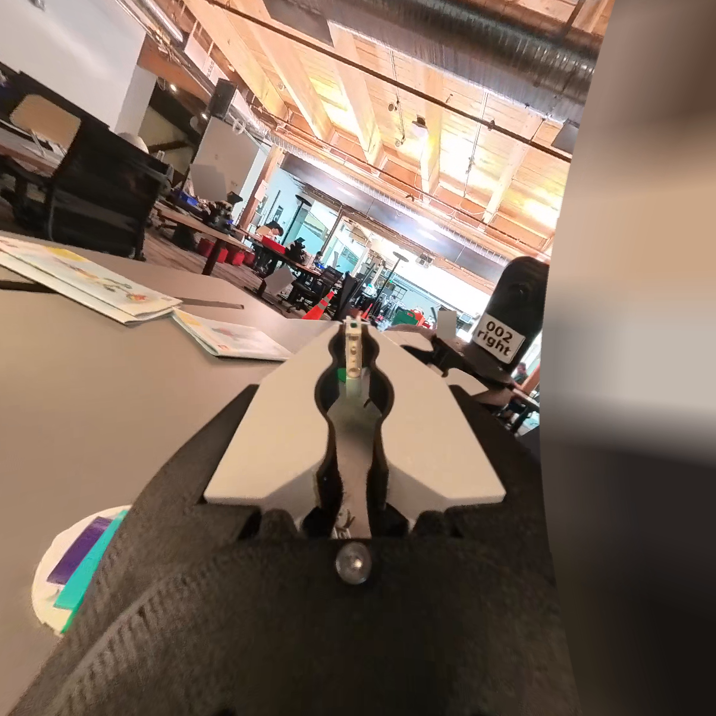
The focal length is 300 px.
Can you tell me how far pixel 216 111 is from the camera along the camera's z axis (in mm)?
2679

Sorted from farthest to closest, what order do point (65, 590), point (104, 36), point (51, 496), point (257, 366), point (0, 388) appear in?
point (104, 36), point (257, 366), point (0, 388), point (51, 496), point (65, 590)

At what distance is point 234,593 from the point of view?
4.6 cm

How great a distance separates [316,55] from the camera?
4.225 meters

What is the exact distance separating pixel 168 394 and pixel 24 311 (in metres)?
0.152

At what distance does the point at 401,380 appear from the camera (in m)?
0.098

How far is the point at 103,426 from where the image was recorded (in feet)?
0.690

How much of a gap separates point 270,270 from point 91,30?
4419 mm

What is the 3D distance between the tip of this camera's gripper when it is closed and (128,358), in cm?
26.6

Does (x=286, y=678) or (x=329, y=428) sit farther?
(x=329, y=428)

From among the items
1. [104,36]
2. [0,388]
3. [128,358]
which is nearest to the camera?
[0,388]

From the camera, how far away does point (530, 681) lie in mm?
39

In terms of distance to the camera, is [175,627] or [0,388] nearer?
[175,627]

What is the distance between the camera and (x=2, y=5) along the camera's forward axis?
3.829 metres

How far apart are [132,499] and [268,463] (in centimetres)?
16.4

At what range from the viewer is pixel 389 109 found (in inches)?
170.35

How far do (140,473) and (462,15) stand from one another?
287.2 cm

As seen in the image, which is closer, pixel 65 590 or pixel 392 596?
pixel 392 596

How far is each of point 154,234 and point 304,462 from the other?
5975 mm

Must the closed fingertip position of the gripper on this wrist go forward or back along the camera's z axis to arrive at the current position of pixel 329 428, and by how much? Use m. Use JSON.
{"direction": "back", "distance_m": 0.072}

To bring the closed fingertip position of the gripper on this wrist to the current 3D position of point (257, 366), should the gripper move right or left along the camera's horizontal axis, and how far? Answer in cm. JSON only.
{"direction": "left", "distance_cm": 14.5}

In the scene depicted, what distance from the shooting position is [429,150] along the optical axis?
433.3 centimetres

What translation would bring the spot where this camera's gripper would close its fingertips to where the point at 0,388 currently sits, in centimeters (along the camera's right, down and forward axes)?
(-23.2, 3.5, 4.3)

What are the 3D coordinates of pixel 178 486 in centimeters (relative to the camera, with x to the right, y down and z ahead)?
(-3.9, 2.8, 6.6)

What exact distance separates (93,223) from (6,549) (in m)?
2.165

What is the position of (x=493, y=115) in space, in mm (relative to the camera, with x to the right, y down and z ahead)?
(1580, -2841, 3512)

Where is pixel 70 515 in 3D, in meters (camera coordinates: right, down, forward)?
(-0.147, 0.081, 0.153)
